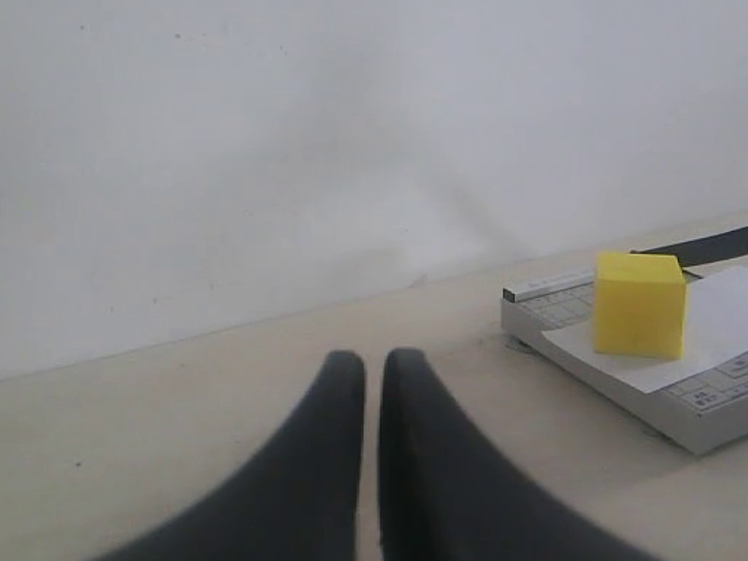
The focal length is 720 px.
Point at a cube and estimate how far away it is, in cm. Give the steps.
Location: (640, 298)
Edges: (636, 354), (642, 254)
Span in the image = √((642 - 636)² + (354 - 254)²) = 100 px
True span ≈ 7.7 cm
Distance = focal length · true span / span in the image = 720 · 7.7 / 100 = 55.4 cm
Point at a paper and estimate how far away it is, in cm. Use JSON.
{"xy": [741, 309], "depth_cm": 60.8}
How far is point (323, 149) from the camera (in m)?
0.698
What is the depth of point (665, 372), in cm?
52.3
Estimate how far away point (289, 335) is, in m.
0.705
